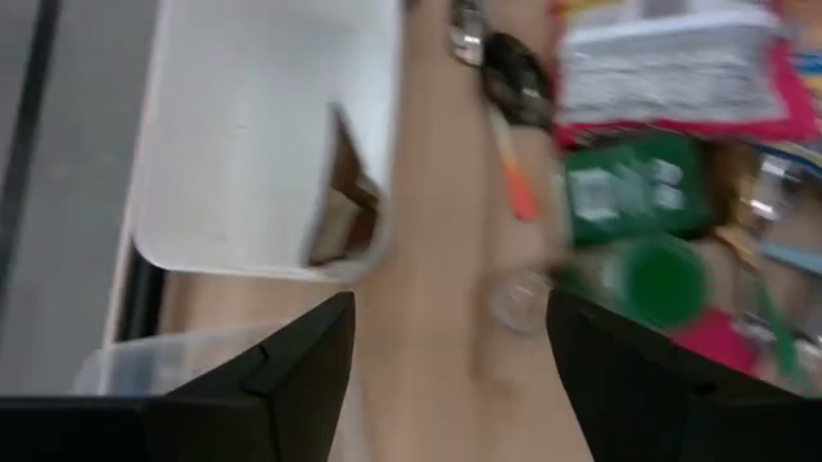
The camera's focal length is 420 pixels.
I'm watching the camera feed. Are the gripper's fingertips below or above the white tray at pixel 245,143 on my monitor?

In the shot, the gripper's fingertips are below the white tray at pixel 245,143.

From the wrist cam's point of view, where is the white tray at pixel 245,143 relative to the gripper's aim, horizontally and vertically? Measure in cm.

Left by 14 centimetres, then up by 1 centimetre.

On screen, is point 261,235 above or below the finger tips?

Point 261,235 appears above the finger tips in the frame.

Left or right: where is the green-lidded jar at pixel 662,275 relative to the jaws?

Right.

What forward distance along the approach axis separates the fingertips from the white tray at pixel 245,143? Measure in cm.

22 centimetres.

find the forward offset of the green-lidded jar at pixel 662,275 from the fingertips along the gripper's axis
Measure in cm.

7 centimetres.

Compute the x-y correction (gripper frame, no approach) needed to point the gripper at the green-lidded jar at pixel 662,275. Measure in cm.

Move the gripper 10 centimetres to the right and 2 centimetres down.

